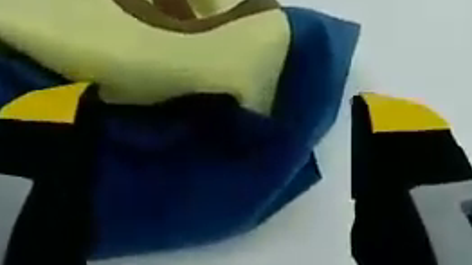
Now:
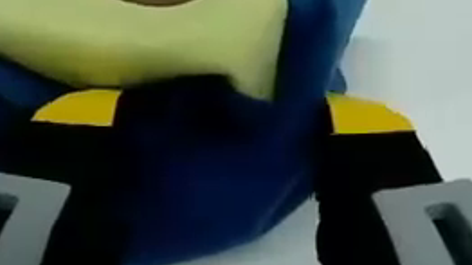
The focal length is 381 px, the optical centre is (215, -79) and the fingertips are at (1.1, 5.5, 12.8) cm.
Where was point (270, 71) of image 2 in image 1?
[271, 94]
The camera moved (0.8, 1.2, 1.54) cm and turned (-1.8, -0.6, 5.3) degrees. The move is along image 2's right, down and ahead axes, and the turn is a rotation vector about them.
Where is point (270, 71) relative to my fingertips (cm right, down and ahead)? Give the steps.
Match in image 1: (271, 94)
Lens distortion: too large to triangulate
Depth by eye ~ 9.9 cm
Right of the camera ~ 1.5 cm
Down from the camera ~ 4.1 cm
From the fingertips = (right, down, depth) - fingertips = (1.5, 4.1, 9.9) - (1.1, 5.5, 12.8) = (0.4, -1.4, -2.9) cm
Between the fingers? maybe
